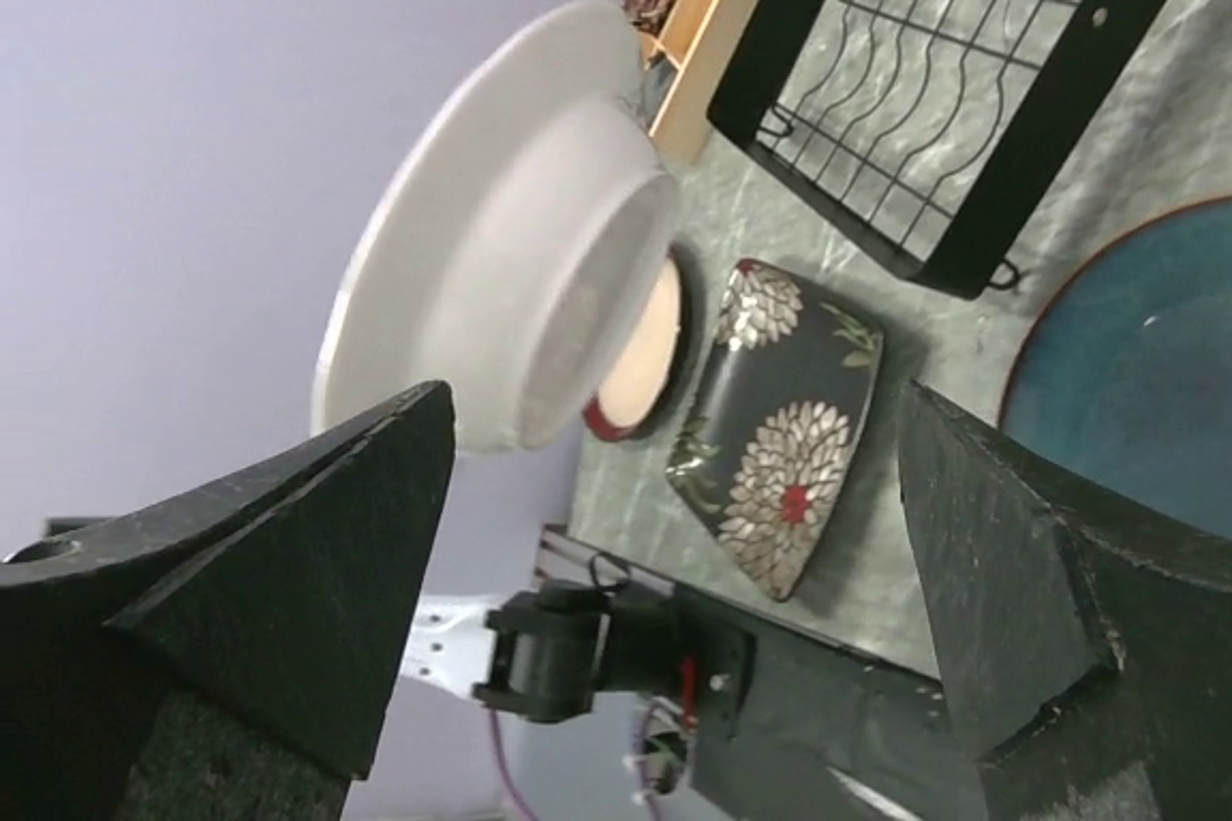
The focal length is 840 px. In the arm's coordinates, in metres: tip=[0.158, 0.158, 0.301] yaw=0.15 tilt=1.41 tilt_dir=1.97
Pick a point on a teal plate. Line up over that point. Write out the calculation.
Teal plate: pixel (1190, 373)
Where the gripper would land: right of the picture
Error right in the picture ≈ -0.056 m
Error up in the picture ≈ 0.073 m
Picture right, in the arm's axes = (cos(yaw), sin(yaw)) = (cos(0.15), sin(0.15)) = (0.989, 0.149)
Picture up, in the arm's axes = (-sin(yaw), cos(yaw)) = (-0.149, 0.989)
Move = error right × picture right + error up × picture up = -0.056 × (0.989, 0.149) + 0.073 × (-0.149, 0.989) = (-0.066, 0.064) m
Target = tip + move = (0.158, 0.158) + (-0.066, 0.064) = (0.092, 0.222) m
Length of the move = √((-0.066)² + 0.064²) = 0.092 m
Lined up already (within 0.02 m)? 0.092 ≥ 0.02, so no
